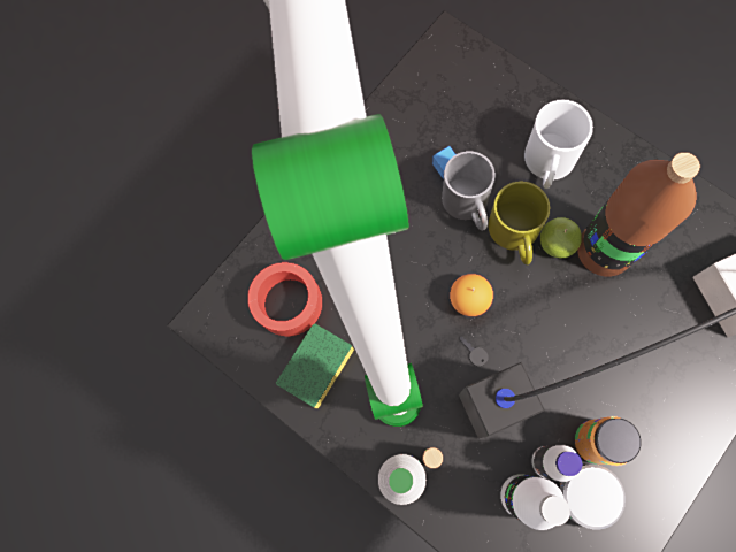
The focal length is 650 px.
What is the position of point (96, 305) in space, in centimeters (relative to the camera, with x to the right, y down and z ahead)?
(-70.0, 7.6, 171.0)

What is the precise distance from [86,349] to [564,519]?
4.457 ft

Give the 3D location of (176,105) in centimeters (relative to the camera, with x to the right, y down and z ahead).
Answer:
(-53.6, -47.9, 184.8)

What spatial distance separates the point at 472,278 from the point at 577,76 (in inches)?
43.53

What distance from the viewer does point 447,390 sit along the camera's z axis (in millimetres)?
958

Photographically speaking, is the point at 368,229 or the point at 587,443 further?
the point at 587,443

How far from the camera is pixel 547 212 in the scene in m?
0.933

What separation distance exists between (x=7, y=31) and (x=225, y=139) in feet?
2.474

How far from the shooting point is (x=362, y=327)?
439mm

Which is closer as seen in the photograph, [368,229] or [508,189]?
[368,229]

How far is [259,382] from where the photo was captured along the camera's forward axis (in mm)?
981

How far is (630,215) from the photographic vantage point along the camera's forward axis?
0.777 meters

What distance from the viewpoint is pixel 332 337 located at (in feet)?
3.138

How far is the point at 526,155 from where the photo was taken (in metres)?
1.033

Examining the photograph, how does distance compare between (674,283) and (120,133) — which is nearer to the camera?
(674,283)

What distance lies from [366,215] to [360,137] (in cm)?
3.3

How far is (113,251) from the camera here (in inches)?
68.73
